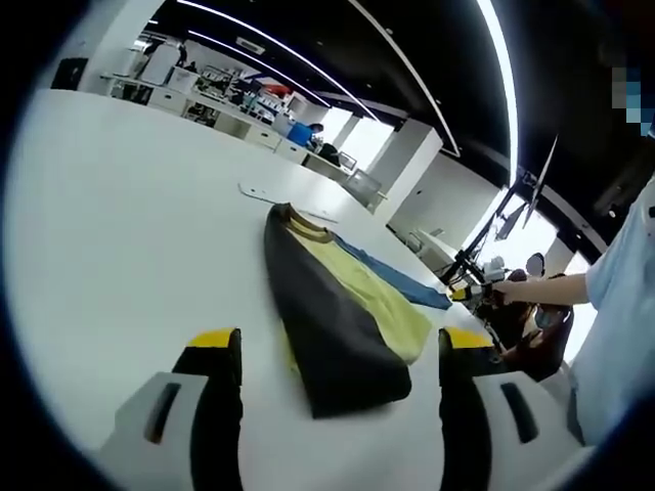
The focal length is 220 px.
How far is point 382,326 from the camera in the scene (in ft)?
0.943

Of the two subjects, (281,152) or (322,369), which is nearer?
(322,369)

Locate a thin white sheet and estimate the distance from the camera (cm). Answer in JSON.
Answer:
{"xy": [268, 194], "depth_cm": 47.2}

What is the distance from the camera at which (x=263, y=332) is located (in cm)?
18.1

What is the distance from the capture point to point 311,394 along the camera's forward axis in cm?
14.4

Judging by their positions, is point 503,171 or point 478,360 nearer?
point 478,360

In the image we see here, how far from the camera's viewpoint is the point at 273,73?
480.2cm

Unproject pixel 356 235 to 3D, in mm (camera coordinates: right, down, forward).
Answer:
(53, -11, 615)

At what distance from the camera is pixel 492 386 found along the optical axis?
0.161 feet

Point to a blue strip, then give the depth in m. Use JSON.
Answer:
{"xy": [404, 284], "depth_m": 0.508}

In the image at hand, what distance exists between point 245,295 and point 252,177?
388mm

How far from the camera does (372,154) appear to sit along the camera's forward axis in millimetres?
5423

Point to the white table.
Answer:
(123,224)

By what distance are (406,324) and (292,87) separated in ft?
23.808

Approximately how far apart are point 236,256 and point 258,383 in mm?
159

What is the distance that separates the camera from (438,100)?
278.1 cm

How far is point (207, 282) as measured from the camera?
0.604ft

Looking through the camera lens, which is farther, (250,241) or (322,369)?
(250,241)

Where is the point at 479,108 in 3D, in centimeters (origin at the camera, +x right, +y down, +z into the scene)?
(218.5, -201.9, 233.7)

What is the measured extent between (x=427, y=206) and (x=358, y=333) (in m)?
5.188
